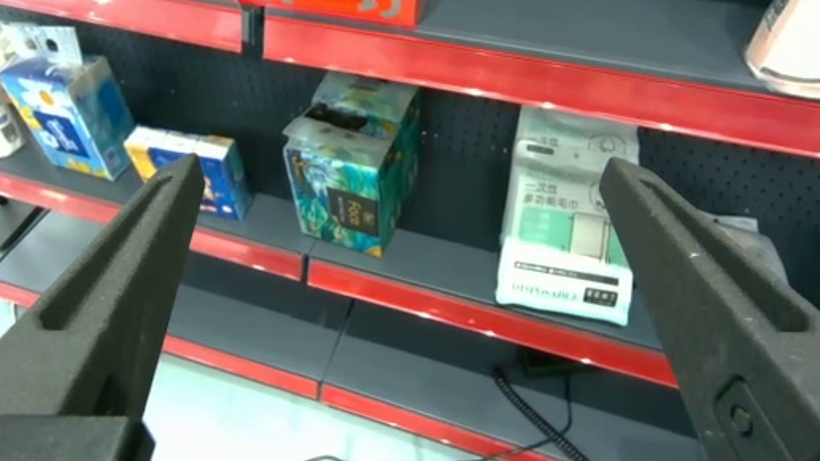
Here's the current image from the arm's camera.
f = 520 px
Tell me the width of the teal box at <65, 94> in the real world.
Around 0.155 meters, I'd say.
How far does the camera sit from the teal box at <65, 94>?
The camera is 0.721 meters from the teal box at <65, 94>.
